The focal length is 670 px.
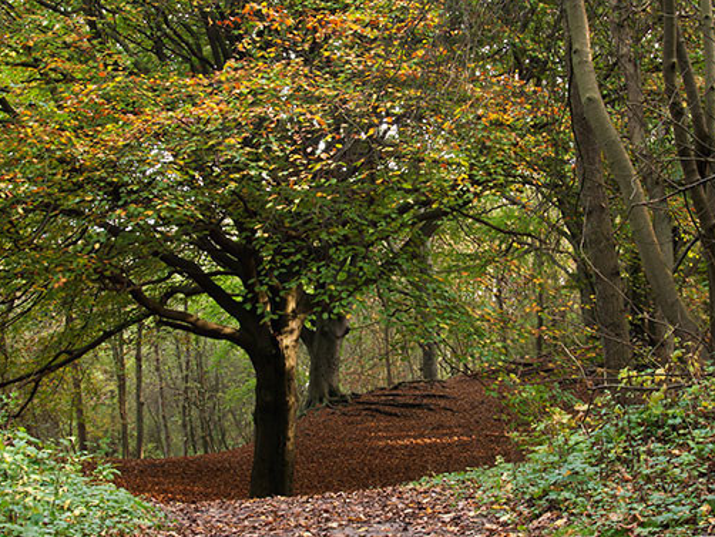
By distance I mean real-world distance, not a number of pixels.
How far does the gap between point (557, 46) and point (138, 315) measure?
902cm

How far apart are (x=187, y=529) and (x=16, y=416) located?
554 centimetres

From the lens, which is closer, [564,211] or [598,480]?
[598,480]

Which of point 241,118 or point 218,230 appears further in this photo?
point 218,230

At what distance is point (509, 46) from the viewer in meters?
10.1

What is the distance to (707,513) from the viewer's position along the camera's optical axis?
12.1ft

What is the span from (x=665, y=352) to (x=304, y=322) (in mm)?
7358

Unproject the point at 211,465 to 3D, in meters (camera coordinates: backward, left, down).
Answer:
(-15.57, 3.34, 4.51)

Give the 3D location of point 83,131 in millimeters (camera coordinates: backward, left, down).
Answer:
(-9462, 3788, -1895)

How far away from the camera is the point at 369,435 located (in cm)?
1581

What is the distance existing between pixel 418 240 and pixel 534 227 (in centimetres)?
312

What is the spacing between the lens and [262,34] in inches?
494

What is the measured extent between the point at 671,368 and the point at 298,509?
5.06 metres

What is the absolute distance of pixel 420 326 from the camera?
1056 cm

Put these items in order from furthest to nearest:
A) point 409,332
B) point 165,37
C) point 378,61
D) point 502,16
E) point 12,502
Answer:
point 165,37 → point 409,332 → point 378,61 → point 502,16 → point 12,502

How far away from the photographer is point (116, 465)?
594 inches

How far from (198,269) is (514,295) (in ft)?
16.9

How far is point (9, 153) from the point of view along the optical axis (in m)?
9.84

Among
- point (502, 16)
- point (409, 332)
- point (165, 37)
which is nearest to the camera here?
point (502, 16)

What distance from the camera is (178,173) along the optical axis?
919cm

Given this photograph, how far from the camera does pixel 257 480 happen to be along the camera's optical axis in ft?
37.9

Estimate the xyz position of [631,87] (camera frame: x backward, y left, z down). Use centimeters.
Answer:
(-764, -319, -211)

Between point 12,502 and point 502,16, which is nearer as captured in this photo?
point 12,502
